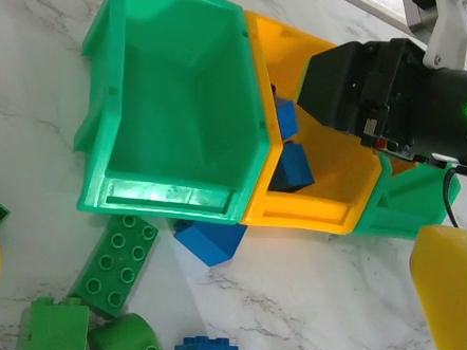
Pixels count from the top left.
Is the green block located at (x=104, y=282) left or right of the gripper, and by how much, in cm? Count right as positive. -6.3
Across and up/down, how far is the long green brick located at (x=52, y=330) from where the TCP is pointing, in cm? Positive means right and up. [-8.2, -13.5]
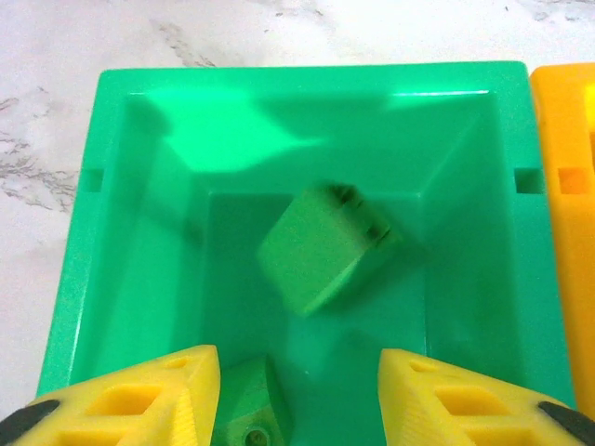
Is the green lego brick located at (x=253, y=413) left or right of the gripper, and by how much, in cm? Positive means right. -1.5
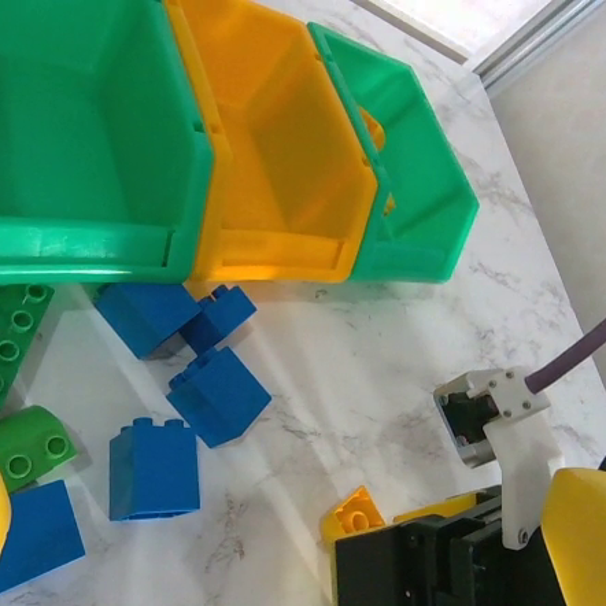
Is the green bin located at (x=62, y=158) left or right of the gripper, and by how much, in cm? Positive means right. -12.3
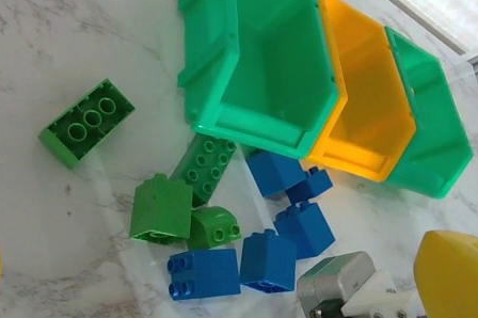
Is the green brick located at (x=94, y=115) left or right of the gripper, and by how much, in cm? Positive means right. -8.0
